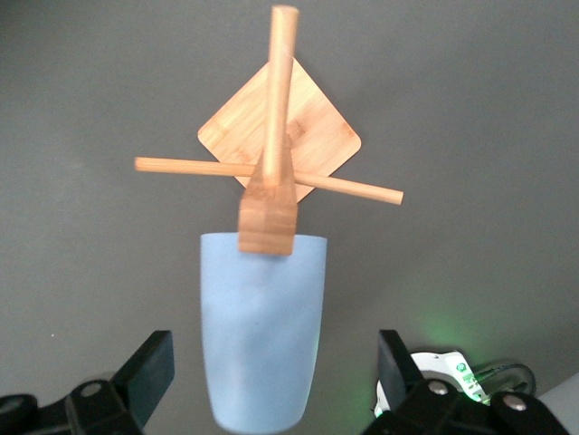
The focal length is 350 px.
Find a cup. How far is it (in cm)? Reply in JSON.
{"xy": [260, 299], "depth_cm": 17.4}
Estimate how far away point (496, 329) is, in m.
0.575
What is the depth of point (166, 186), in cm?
48.4
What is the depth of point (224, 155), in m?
0.462
